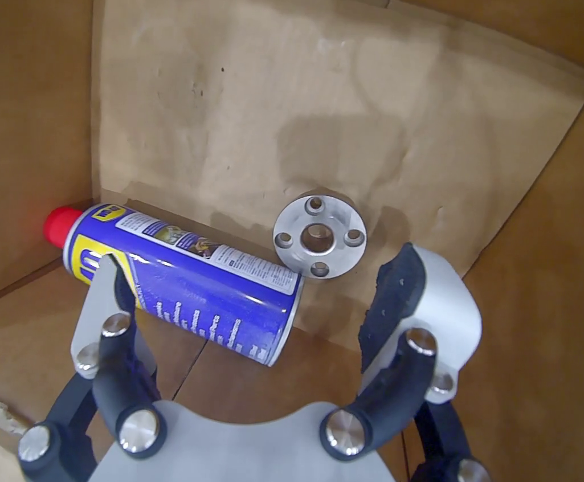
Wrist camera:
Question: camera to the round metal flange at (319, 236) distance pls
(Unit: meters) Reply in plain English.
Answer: That's 0.191 metres.

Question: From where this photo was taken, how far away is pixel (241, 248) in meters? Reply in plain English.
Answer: Somewhere near 0.210 metres.

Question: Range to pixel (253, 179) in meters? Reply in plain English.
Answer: Maybe 0.186 metres.

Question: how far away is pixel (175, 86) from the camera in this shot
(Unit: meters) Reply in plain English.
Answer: 0.169 metres.

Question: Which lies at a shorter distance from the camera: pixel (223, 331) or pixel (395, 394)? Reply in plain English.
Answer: Pixel (395, 394) is the nearer one.

